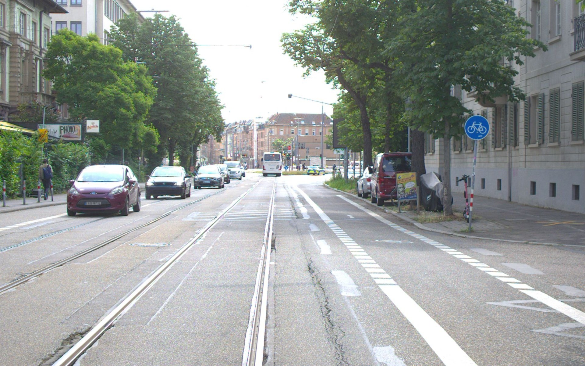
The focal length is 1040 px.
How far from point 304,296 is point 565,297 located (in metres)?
3.19

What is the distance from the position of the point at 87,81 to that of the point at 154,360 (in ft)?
208

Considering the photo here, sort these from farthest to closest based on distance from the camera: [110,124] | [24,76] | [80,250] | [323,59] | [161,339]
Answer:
[24,76] → [110,124] → [323,59] → [80,250] → [161,339]

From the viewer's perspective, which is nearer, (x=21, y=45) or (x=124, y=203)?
(x=124, y=203)

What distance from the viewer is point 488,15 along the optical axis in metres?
28.1

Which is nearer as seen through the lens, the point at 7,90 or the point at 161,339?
the point at 161,339

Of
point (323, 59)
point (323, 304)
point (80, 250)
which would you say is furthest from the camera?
point (323, 59)

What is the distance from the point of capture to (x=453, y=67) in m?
28.0

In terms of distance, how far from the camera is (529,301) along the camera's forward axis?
12.0 m

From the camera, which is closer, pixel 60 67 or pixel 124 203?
pixel 124 203

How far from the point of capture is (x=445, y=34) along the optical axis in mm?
29723

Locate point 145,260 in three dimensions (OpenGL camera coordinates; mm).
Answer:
(-2247, -1246, -16161)

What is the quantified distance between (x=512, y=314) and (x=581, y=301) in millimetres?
1774

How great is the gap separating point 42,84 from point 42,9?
5.02m

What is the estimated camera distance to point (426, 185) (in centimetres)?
3393

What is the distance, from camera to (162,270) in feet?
48.7

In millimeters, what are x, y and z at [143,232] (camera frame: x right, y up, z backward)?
(-3199, -1157, -22669)

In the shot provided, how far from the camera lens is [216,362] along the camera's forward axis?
792cm

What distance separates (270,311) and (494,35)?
59.8 ft

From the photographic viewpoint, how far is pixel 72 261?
16.0 m

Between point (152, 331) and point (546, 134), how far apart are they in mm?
28778

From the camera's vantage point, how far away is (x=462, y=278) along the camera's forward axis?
1424 cm

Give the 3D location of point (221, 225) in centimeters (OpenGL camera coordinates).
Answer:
(-169, -113, -2572)
